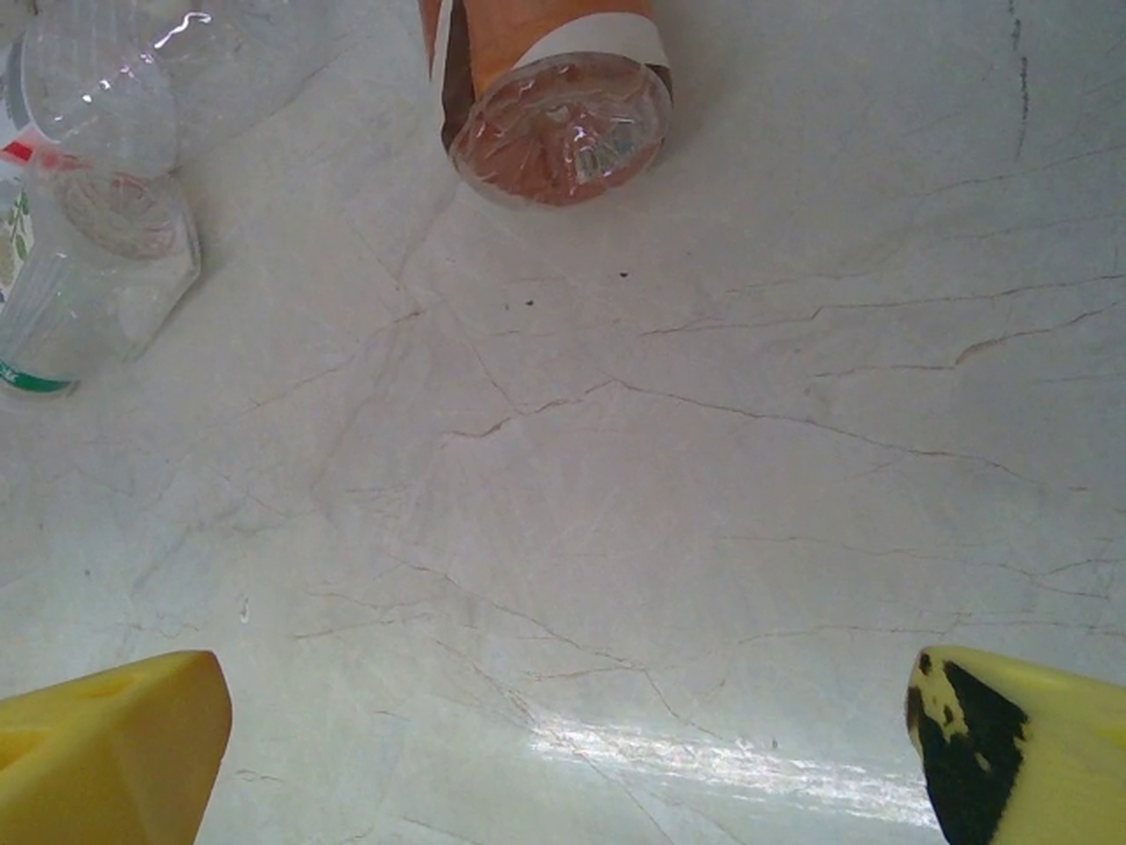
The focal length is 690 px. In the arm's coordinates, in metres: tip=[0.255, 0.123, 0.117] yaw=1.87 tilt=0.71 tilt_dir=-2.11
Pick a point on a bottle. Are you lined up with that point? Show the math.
Bottle: pixel (553, 87)
Going straight down, the gripper lands at: (764, 568)
Offset right in the image: about -0.029 m
Offset up in the image: about 0.114 m
Image right, in the arm's axes = (cos(yaw), sin(yaw)) = (cos(1.87), sin(1.87)) = (-0.295, 0.956)
Image up, in the arm's axes = (-sin(yaw), cos(yaw)) = (-0.956, -0.295)
Move = offset right * image right + offset up * image up = -0.029 * (-0.295, 0.956) + 0.114 * (-0.956, -0.295) = (-0.100, -0.061) m
Goal = tip + move = (0.255, 0.123) + (-0.100, -0.061) = (0.155, 0.062) m
Distance to move = sqrt((-0.100)^2 + (-0.061)^2) = 0.117 m
Lined up (within 0.02 m)? 0.117 >= 0.02, so no
